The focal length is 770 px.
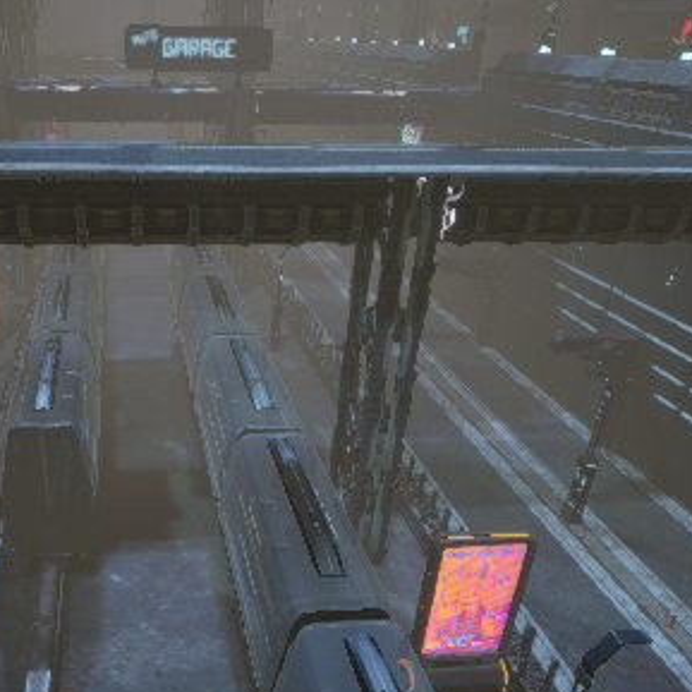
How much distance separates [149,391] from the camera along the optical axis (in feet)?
126

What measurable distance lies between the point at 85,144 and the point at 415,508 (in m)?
15.6

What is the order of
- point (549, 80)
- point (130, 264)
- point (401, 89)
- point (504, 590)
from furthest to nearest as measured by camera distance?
point (130, 264) > point (401, 89) > point (549, 80) > point (504, 590)

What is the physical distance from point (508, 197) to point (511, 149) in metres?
3.59

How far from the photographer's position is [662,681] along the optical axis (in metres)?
21.2

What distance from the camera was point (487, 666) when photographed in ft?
63.6

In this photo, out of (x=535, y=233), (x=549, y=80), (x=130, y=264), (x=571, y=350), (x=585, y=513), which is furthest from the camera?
(x=130, y=264)

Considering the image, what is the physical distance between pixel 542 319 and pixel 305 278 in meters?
20.2

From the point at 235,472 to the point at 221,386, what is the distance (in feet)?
18.4

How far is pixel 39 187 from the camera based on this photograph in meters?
17.4

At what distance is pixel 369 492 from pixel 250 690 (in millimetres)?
7852

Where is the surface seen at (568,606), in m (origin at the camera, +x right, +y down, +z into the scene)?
(6.65, 8.06, 23.80)

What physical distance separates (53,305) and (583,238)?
1959 cm

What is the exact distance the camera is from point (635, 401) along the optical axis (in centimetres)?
3344

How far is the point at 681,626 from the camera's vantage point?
2366 centimetres

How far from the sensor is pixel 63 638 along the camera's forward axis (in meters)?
20.8

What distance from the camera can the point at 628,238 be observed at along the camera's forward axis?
2267 centimetres

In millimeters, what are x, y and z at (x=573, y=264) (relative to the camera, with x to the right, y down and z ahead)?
(9962, -3230, 38990)

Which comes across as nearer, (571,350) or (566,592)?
(566,592)

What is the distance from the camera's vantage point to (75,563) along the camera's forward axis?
79.6 ft

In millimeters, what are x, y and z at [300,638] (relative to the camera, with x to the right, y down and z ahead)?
(-872, 5733, 14345)

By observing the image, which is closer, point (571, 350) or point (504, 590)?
point (504, 590)

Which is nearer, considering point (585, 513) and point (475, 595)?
point (475, 595)
